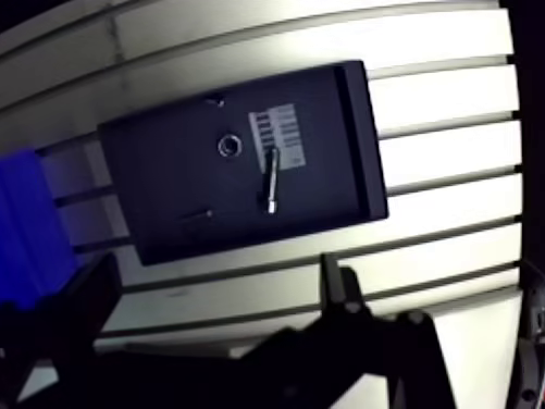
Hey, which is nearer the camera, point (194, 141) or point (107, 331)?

point (194, 141)

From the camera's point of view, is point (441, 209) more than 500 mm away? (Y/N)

N

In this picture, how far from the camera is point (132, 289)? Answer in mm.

392 mm

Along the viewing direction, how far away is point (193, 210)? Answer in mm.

348 mm

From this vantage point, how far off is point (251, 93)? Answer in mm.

316 mm

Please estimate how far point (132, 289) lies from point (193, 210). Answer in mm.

116 mm

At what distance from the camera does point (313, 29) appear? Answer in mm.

304 mm

